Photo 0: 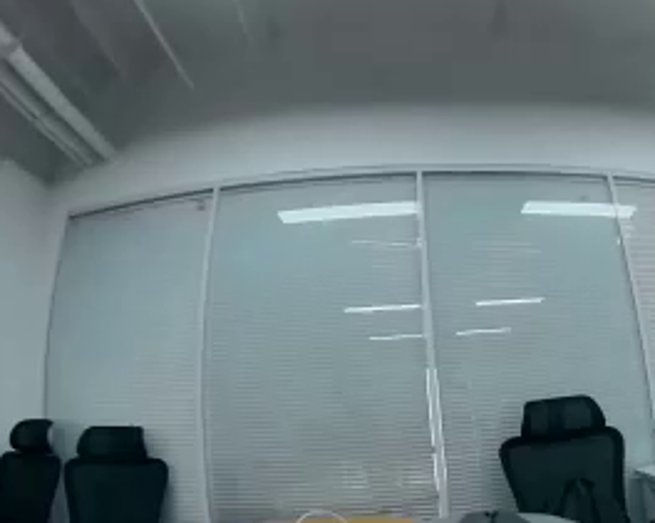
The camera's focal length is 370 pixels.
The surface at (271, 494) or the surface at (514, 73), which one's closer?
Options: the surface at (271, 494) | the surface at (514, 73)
the surface at (271, 494)
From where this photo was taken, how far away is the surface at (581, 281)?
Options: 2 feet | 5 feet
5 feet
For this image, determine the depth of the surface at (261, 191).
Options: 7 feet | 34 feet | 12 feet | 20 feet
7 feet
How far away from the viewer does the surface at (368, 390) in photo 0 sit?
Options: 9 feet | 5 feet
5 feet
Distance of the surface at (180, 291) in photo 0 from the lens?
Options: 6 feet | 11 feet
6 feet
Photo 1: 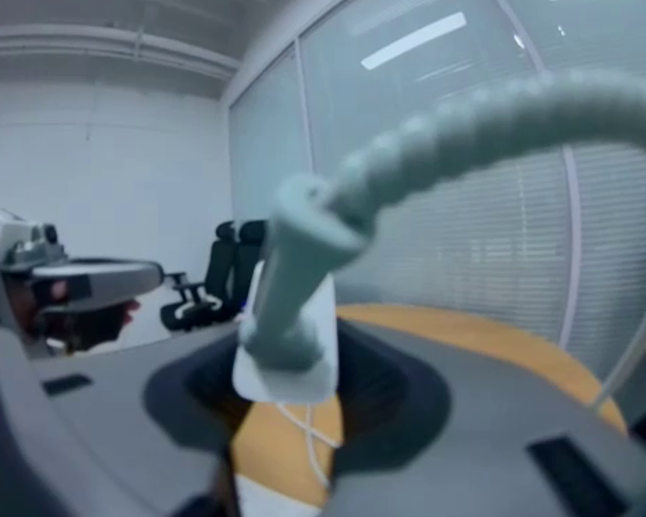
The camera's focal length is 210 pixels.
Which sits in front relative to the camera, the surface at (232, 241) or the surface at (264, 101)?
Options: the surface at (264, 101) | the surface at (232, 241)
the surface at (264, 101)
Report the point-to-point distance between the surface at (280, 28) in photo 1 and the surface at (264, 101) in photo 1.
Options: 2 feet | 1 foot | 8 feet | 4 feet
2 feet
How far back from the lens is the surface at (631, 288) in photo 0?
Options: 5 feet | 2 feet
5 feet
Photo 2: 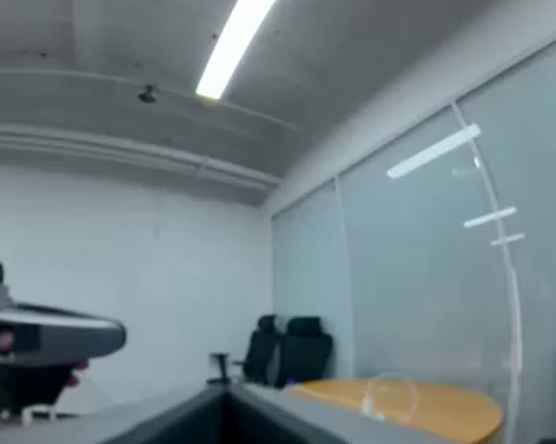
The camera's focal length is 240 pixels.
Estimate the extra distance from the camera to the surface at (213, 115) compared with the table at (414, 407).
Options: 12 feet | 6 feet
6 feet
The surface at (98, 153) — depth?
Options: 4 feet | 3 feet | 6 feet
6 feet
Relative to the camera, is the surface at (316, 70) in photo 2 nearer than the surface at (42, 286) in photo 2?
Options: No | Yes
No
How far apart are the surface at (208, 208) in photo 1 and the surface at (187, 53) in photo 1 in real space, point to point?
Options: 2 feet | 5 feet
5 feet
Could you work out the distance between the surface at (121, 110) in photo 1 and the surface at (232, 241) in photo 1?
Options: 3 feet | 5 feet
5 feet
